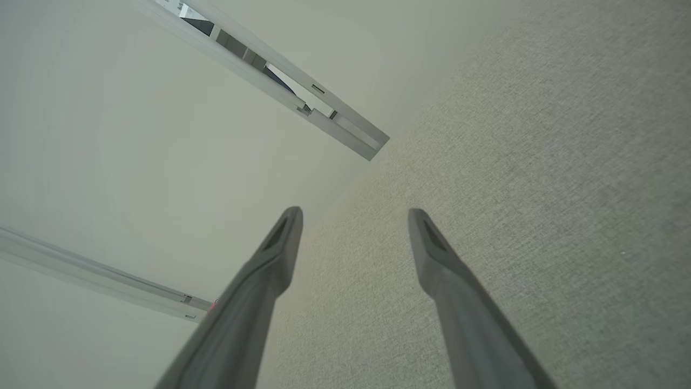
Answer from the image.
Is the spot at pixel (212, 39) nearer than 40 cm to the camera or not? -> No
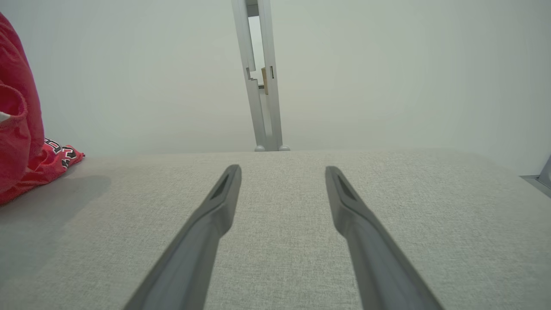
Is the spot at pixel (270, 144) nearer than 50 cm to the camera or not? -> No
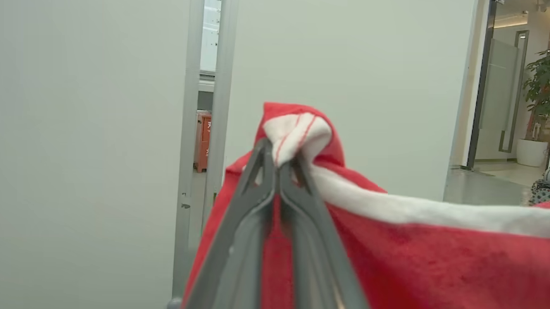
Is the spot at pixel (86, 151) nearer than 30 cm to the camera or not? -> No
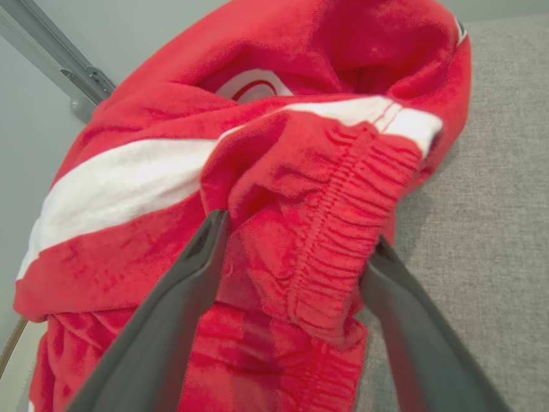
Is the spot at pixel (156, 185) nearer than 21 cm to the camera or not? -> Yes
